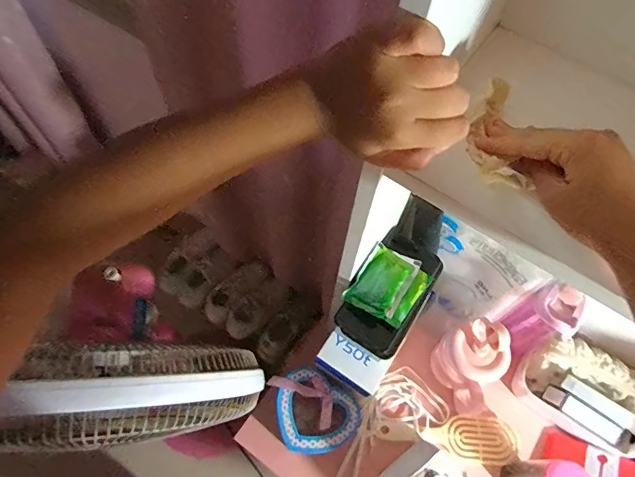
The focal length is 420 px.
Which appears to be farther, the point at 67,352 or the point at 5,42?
the point at 5,42

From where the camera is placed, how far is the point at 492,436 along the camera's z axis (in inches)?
27.04

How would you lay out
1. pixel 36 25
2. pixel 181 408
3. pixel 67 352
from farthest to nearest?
pixel 36 25
pixel 67 352
pixel 181 408

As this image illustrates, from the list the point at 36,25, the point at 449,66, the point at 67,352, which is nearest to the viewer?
the point at 449,66

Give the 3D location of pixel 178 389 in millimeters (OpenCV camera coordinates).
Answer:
(-145, 157, 440)

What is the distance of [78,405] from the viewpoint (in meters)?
0.390

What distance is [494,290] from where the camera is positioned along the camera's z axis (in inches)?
25.60

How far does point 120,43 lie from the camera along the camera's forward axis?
1.219m

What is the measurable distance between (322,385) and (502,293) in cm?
30.6

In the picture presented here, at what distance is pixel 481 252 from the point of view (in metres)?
0.618

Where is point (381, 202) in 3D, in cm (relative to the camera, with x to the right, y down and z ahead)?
(18.0, -10.2, 118.9)

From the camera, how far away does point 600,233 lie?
0.269 meters

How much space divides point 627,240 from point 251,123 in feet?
0.810

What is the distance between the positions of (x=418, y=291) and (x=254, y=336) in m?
0.904

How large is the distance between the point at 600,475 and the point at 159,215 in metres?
0.748

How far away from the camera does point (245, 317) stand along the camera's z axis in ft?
4.491

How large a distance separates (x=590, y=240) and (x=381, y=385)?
51.7 centimetres

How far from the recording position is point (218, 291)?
1378mm

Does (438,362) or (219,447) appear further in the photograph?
(219,447)

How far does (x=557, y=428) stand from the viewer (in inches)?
27.83

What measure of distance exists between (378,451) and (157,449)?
2.999ft

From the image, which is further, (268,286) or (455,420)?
(268,286)

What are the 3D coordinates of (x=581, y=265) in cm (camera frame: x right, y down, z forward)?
(19.4, 2.0, 31.1)
